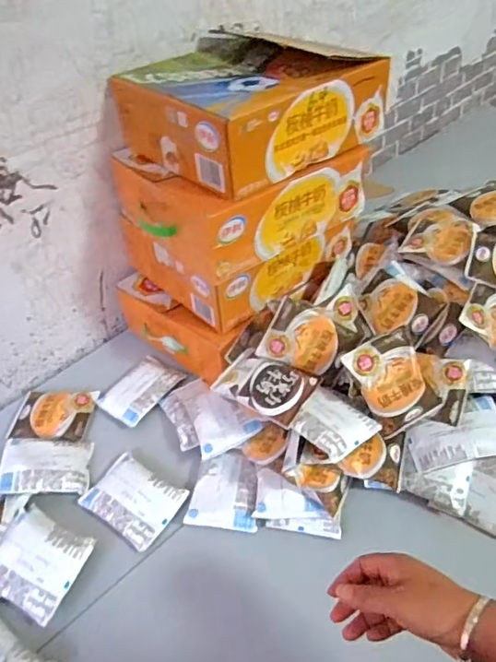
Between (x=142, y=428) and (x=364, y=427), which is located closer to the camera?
(x=364, y=427)

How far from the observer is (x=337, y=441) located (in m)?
0.671

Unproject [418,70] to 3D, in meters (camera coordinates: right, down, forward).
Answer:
(0.422, -0.646, 1.292)

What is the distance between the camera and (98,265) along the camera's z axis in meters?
0.918

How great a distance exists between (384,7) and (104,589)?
1212 millimetres

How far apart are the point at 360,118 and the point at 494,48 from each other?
1046 millimetres

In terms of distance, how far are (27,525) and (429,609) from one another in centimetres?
53.8

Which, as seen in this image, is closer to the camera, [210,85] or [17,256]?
[210,85]

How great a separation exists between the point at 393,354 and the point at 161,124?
0.451 metres

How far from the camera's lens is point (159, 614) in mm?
663

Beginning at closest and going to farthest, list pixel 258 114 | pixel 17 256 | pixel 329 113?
pixel 258 114 < pixel 329 113 < pixel 17 256

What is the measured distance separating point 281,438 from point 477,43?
4.250ft

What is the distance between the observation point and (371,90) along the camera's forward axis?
75.3cm

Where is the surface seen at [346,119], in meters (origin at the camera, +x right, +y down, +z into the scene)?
(0.140, -0.302, 0.745)

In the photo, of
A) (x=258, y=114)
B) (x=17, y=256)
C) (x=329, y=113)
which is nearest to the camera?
(x=258, y=114)

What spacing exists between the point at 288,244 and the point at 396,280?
0.181 meters

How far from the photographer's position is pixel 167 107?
68.8cm

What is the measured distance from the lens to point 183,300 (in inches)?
34.17

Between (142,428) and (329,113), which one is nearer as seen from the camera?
(329,113)

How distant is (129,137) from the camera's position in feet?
2.621

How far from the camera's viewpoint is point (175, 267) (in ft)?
2.648

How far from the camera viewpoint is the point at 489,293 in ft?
2.525

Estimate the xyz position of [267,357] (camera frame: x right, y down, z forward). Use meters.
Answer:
(0.029, 0.039, 0.766)
